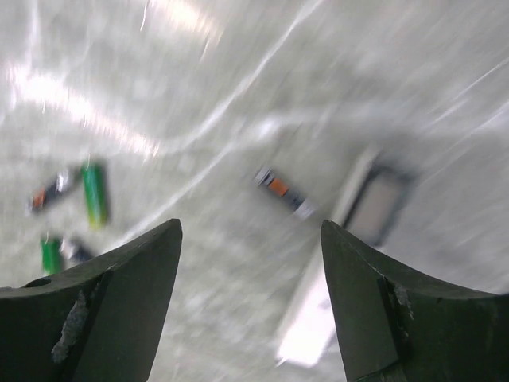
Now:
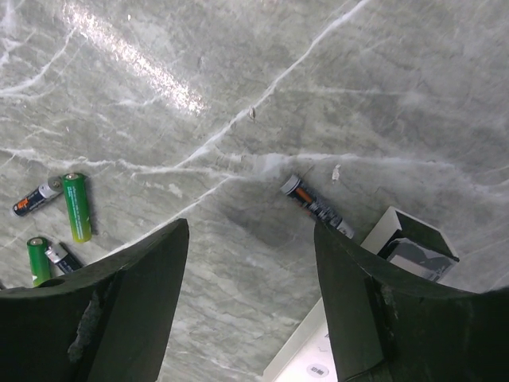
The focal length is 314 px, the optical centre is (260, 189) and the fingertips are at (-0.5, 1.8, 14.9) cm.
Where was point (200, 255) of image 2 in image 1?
[208, 225]
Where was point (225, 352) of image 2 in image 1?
[237, 324]
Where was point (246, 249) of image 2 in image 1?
[249, 212]
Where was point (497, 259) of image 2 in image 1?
[447, 181]
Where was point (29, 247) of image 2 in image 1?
[44, 245]
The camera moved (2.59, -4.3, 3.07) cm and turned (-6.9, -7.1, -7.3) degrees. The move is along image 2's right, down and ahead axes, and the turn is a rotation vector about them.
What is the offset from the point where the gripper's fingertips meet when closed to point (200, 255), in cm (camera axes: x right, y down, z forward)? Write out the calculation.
In image 1: (208, 225)
Lens distortion: small
With the camera's turn undone = (208, 225) rotated by (6.9, 7.1, 7.3) degrees = (246, 183)
Disparity in y = 183 − 255 = -72 px
Pixels from centre = 183 − 189 = -6 px
Depth = (focal length × move down − pixels from centre × move ahead) / disparity = (314 × (-4.3) − (-6) × 3.07) / (-72) = (-1350.2 − (-18.42)) / (-72) = -1331.78 / (-72) = 18.5 cm
Right of the camera = (x − centre x) × depth / focal length = (200 − 260) × 18.5 / 314 = -3.5 cm
Down from the camera = (y − centre y) × depth / focal length = (255 − 189) × 18.5 / 314 = 3.9 cm
From the fingertips = (right, down, depth) − fingertips = (-3.5, 3.9, 18.5) − (-0.5, 1.8, 14.9) = (-3.0, 2.1, 3.6) cm
Between the fingers? no
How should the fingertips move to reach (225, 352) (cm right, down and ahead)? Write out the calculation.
In image 1: (237, 324)
Lens distortion: small
With the camera's turn undone = (237, 324) rotated by (6.9, 7.1, 7.3) degrees = (262, 279)
Disparity in y = 279 − 352 = -73 px
Pixels from centre = 279 − 189 = 90 px
Depth = (focal length × move down − pixels from centre × move ahead) / disparity = (314 × (-4.3) − 90 × 3.07) / (-73) = (-1350.2 − 276.3) / (-73) = -1626.5 / (-73) = 22.3 cm
Right of the camera = (x − centre x) × depth / focal length = (225 − 260) × 22.3 / 314 = -2.5 cm
Down from the camera = (y − centre y) × depth / focal length = (352 − 189) × 22.3 / 314 = 11.6 cm
From the fingertips = (right, down, depth) − fingertips = (-2.5, 11.6, 22.3) − (-0.5, 1.8, 14.9) = (-2.0, 9.8, 7.4) cm
Between the fingers? no
